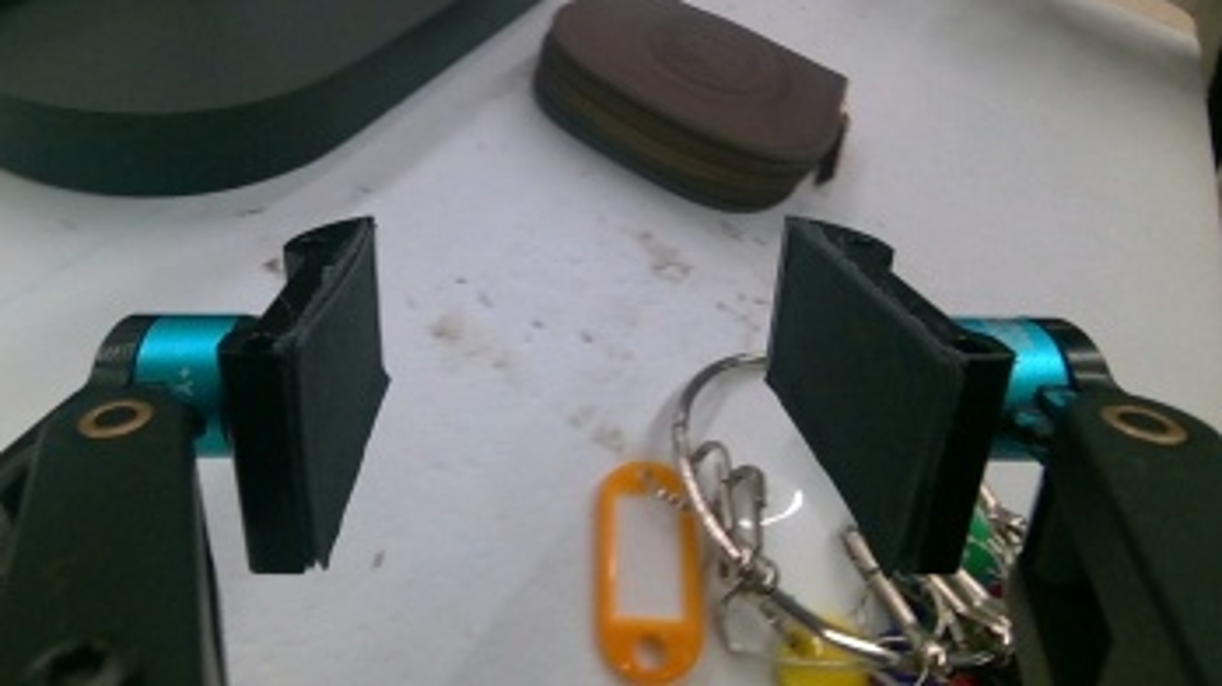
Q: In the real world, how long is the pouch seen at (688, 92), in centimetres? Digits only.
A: 11.8
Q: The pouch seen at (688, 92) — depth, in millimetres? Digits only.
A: 256
